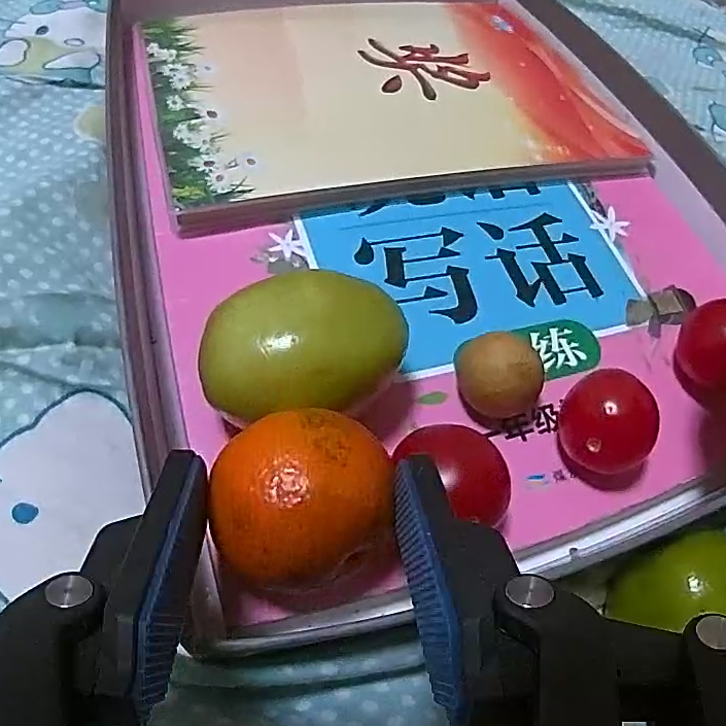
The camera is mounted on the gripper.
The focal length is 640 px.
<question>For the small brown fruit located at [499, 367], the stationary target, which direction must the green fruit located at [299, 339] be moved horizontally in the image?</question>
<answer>right</answer>
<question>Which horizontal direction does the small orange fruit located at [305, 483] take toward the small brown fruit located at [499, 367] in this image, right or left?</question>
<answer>right</answer>
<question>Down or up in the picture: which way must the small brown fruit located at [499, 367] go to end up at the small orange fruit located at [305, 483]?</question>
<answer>down</answer>
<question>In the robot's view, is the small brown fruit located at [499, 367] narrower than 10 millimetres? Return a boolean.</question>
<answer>false</answer>
